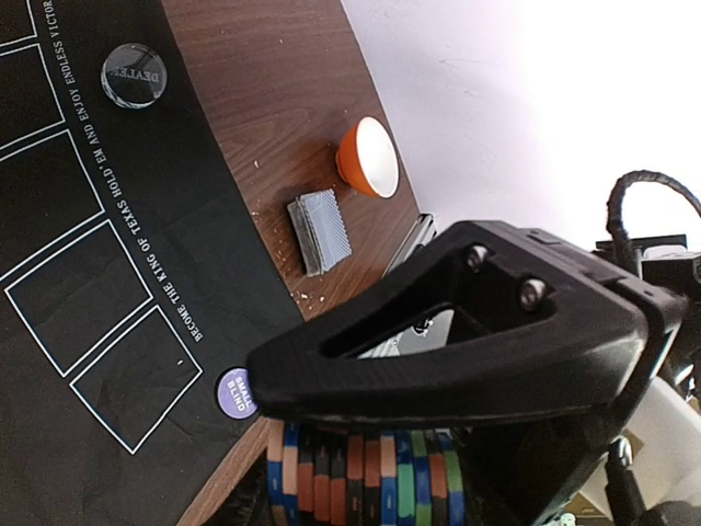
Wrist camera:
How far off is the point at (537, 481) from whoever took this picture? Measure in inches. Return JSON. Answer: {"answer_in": 3.4}
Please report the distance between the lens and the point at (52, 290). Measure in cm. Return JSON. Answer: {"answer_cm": 18.6}
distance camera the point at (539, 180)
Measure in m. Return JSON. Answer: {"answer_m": 0.670}
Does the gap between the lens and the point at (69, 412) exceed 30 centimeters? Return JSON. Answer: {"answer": false}
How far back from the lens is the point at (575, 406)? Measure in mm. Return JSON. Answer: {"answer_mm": 66}
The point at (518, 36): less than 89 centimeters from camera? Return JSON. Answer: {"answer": true}
